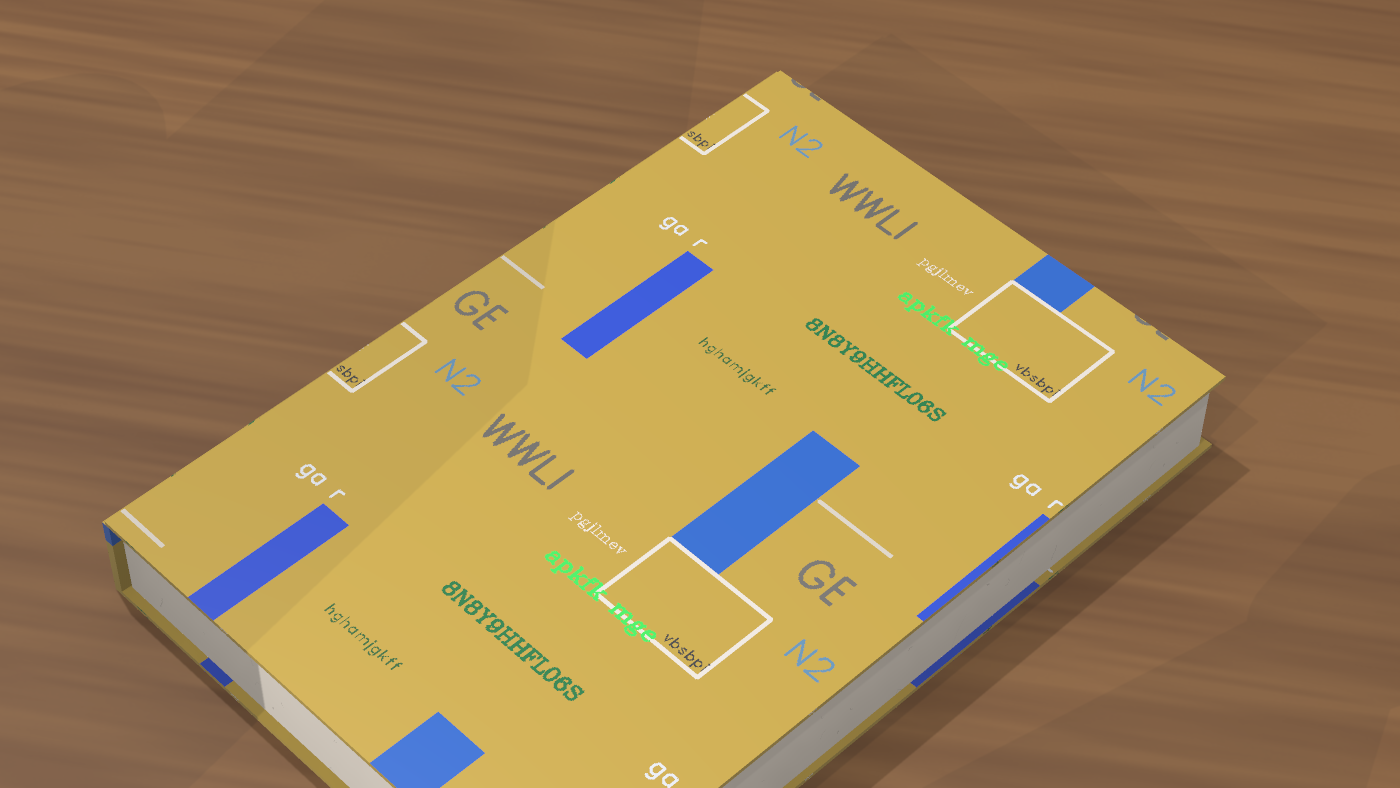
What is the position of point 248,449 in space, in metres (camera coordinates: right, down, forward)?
(-0.081, 0.010, 0.567)

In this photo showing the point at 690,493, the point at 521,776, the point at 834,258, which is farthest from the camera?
the point at 834,258

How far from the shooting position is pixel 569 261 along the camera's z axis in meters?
0.60

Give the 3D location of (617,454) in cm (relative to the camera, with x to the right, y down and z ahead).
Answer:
(-1.5, 1.1, 56.7)

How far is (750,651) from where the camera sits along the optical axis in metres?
0.54

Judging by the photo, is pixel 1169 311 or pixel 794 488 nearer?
pixel 794 488

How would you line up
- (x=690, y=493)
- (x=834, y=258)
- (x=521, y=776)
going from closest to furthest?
(x=521, y=776) → (x=690, y=493) → (x=834, y=258)

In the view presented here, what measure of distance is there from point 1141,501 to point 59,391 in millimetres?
207

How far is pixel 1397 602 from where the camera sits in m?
0.57

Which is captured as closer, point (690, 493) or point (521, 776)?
point (521, 776)

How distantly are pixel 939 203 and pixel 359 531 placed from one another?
135 mm

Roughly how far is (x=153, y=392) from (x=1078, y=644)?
18.3cm

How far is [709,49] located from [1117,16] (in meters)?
0.09

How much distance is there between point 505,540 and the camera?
1.816 feet

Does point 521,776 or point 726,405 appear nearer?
point 521,776

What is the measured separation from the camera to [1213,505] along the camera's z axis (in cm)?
58.7

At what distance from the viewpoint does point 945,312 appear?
591 millimetres

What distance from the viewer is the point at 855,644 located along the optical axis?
53.9 cm

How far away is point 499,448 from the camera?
568mm

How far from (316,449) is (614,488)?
2.15 inches

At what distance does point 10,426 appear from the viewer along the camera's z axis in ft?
1.96

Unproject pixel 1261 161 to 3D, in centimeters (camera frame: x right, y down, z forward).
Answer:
(11.6, -4.8, 64.9)

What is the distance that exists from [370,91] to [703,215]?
0.301ft
